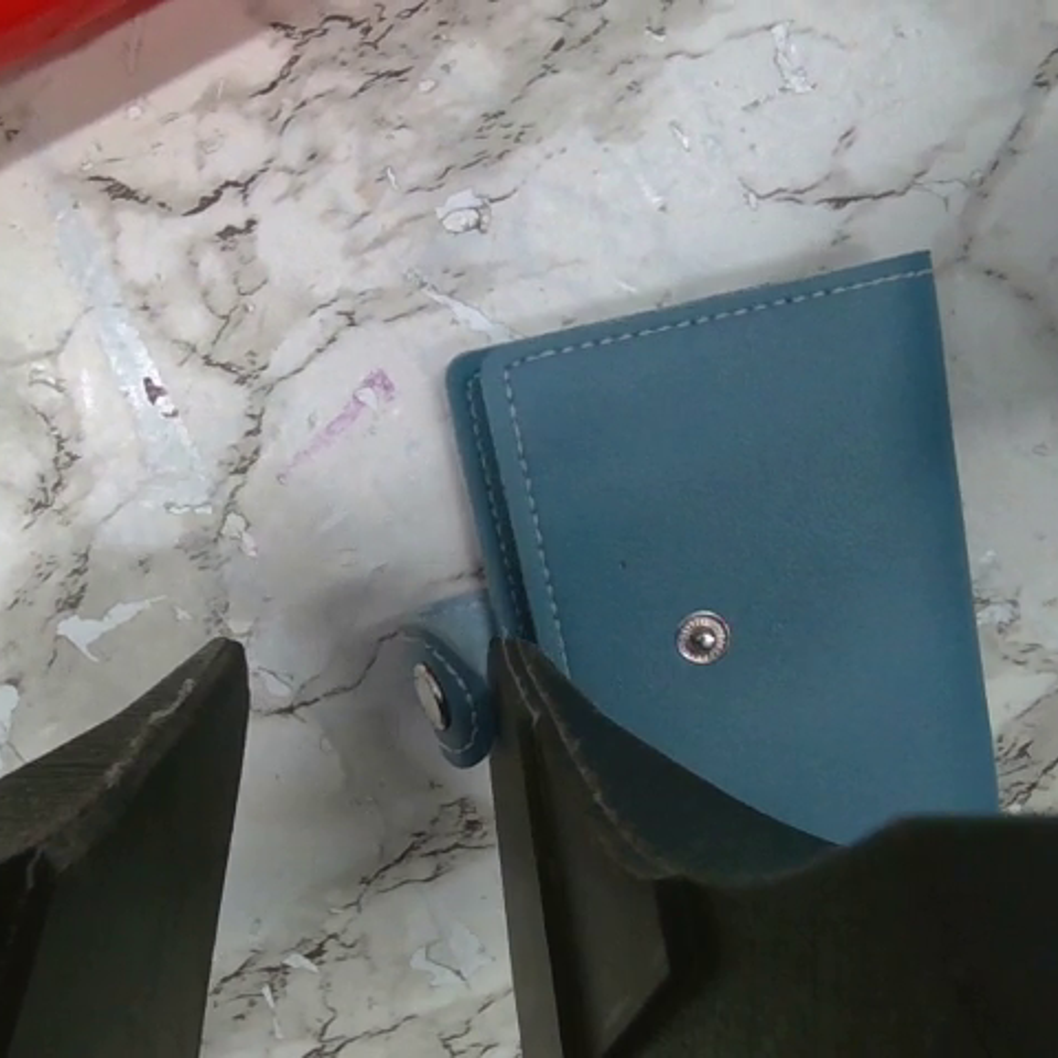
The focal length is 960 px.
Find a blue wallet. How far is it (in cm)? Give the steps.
Position in the image: (708, 439)
Endpoints: (490, 597), (962, 538)
Size in pixels = √((962 - 490)² + (597 - 538)²) = 476 px
True size ≈ 8.0 cm
Depth = focal length × true size / size in pixels = 960 × 8.0 / 476 = 16.1 cm
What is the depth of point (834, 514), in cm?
15.7
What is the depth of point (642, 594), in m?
0.156
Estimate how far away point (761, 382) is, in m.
0.153
